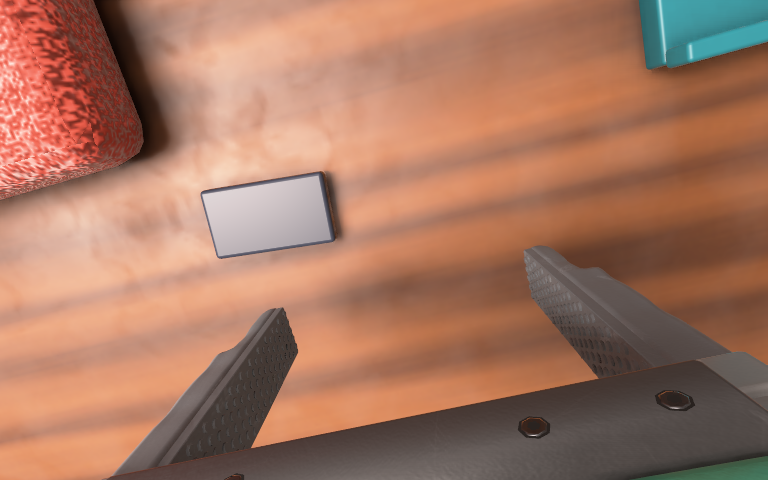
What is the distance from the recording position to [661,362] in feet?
0.276

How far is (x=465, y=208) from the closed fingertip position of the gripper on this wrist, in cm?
7.4

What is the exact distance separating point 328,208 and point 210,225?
2.65 inches

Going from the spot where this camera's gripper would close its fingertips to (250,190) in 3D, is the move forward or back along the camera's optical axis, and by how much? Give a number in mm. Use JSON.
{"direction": "forward", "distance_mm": 36}

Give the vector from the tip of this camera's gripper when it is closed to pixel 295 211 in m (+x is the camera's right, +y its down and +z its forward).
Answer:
(-0.059, -0.044, 0.038)

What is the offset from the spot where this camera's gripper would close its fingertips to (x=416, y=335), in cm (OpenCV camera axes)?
(1.0, 3.0, 6.4)

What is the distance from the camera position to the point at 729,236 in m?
0.226

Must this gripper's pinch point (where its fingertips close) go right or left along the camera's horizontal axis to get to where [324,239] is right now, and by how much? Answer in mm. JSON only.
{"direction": "left", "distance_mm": 43}

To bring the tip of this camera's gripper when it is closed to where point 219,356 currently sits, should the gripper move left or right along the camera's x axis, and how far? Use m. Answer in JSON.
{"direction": "left", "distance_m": 0.071}

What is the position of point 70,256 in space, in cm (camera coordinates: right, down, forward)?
(-19.0, 1.0, 24.3)

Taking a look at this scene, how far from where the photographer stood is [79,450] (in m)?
0.277

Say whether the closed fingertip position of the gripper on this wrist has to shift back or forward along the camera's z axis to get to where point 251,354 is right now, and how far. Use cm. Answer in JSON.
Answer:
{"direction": "back", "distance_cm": 3.7}

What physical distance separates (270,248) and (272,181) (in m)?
0.038

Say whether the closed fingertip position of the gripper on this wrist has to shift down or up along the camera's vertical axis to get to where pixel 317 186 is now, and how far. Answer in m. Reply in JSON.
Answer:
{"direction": "up", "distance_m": 0.058}

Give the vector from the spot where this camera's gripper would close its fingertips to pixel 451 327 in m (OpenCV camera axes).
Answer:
(0.031, 0.025, 0.062)

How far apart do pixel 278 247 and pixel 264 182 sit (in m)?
0.037

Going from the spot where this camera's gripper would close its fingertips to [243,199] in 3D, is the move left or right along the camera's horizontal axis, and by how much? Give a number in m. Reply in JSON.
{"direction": "left", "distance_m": 0.087}

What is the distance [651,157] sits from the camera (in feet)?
0.715

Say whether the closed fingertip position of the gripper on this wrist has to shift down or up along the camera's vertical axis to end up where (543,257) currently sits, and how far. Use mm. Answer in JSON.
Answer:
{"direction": "up", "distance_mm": 22}

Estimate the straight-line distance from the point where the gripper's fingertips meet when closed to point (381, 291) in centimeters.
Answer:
5.9
